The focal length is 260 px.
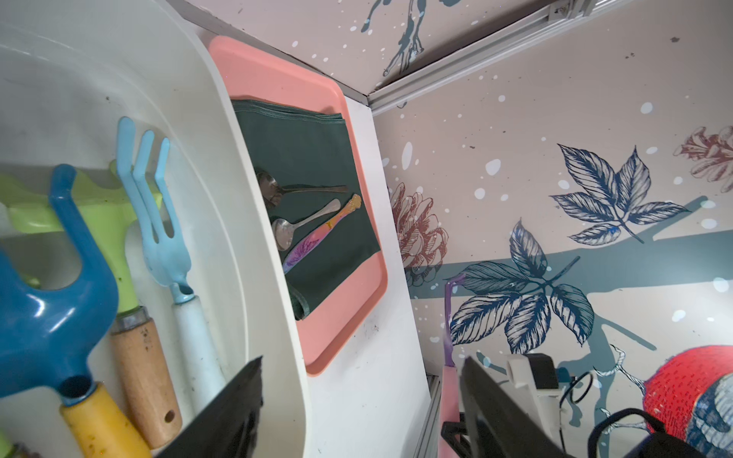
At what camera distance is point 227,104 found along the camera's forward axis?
0.19m

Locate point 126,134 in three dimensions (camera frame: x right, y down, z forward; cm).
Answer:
(-14.4, -5.1, 15.7)

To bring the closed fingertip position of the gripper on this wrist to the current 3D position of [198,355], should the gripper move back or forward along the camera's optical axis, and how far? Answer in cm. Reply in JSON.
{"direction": "forward", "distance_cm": 9.6}

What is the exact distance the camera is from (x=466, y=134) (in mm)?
597

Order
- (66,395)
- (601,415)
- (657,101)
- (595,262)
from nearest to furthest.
(66,395), (657,101), (595,262), (601,415)

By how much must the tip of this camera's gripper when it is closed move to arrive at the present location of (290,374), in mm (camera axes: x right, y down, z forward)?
(-59, 65, 115)

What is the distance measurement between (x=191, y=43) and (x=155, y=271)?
0.477 feet

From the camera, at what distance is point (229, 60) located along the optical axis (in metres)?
0.28

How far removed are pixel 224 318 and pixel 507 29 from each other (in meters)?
0.66

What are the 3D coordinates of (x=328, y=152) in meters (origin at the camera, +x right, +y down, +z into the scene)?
(-0.054, -0.108, 0.416)

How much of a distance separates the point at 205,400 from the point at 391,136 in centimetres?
62.8

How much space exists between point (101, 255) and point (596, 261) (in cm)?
73.6

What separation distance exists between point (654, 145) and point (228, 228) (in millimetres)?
688

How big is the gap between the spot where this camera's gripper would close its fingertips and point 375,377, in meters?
0.41

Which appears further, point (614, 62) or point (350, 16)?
point (614, 62)

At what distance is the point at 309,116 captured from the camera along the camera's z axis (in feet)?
1.27

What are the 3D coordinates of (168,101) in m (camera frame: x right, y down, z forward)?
(-0.150, -0.089, 0.200)

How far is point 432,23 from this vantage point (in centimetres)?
49.4

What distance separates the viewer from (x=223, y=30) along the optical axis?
1.037ft

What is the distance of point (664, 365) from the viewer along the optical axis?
19.77 inches

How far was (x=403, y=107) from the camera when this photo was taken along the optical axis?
0.66 meters

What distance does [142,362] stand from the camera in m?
0.17

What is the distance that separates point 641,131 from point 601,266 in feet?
0.80

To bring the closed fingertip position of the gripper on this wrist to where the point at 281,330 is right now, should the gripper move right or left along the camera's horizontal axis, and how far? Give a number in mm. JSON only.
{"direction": "left", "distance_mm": 65}

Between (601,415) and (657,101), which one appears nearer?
(657,101)

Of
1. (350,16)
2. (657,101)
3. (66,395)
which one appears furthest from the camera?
(657,101)

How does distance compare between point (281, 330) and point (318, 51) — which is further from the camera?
point (318, 51)
